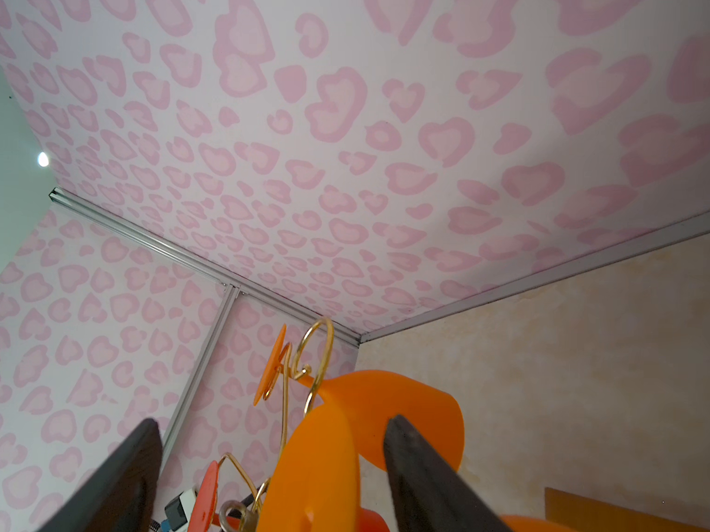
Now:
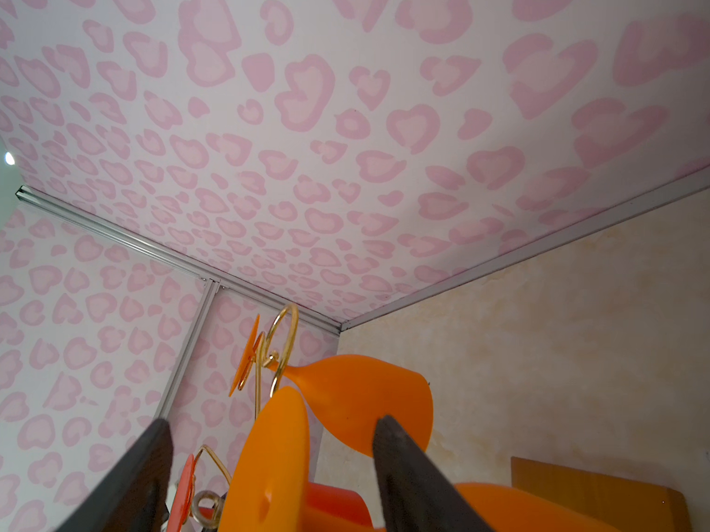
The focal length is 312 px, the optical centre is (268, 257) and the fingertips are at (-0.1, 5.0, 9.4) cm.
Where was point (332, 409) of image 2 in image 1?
[359, 425]
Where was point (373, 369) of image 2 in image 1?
[402, 386]
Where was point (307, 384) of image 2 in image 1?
[331, 398]
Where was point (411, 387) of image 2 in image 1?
[441, 408]
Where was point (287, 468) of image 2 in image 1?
[332, 489]
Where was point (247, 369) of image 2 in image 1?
[273, 379]
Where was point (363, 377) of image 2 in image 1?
[391, 394]
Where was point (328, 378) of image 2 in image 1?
[354, 393]
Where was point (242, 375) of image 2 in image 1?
[268, 385]
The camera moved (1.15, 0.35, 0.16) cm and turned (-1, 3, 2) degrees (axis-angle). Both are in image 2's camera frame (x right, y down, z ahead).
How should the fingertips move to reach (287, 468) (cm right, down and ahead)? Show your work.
Same point in image 1: (332, 489)
Lens distortion: small
Without the rotation = (332, 489) rotated by (1, -3, -2) degrees = (322, 476)
Parallax in x = 322 − 287 = 35 px
Pixels from centre = 322 − 268 = 54 px
Depth = (focal length × move right − pixels from centre × move ahead) ÷ parallax = (312 × 1.15 − 54 × 0.16) ÷ 35 = (358.8 − 8.64) ÷ 35 = 350.16 ÷ 35 = 10.0 cm
Right of the camera ≈ 0.6 cm
Down from the camera ≈ 6.3 cm
From the fingertips = (right, down, depth) − fingertips = (0.6, 6.3, 10.0) − (-0.1, 5.0, 9.4) = (0.7, 1.3, 0.6) cm
Is that point where the fingertips would close? maybe
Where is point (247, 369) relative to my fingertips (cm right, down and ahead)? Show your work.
Same point in image 1: (273, 379)
Lens distortion: small, but non-square pixels can throw off triangulation
Depth ≈ 28.0 cm
Right of the camera ≈ -1.9 cm
Down from the camera ≈ 9.4 cm
From the fingertips = (right, down, depth) − fingertips = (-1.9, 9.4, 28.0) − (-0.1, 5.0, 9.4) = (-1.8, 4.4, 18.6) cm
Is that point where the fingertips would close? no
